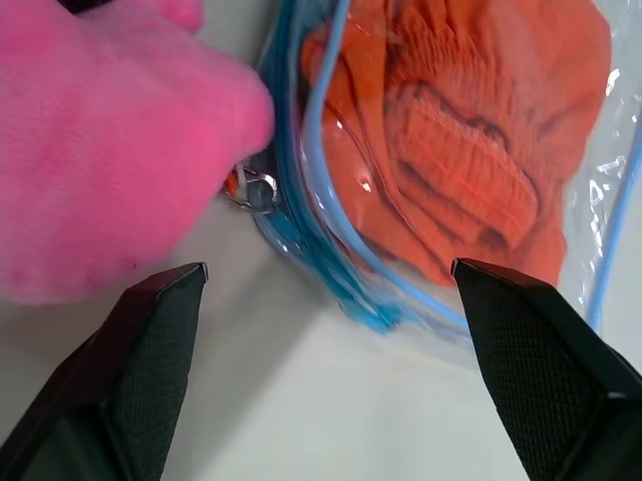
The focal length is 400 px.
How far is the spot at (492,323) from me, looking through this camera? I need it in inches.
about 3.3 in
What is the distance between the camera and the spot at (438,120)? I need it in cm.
about 14.9 cm
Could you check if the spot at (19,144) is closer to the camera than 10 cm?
yes
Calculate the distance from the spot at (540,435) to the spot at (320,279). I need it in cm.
about 9.4 cm
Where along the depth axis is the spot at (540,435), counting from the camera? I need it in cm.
about 6.7 cm
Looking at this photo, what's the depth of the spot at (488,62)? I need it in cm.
about 15.9 cm
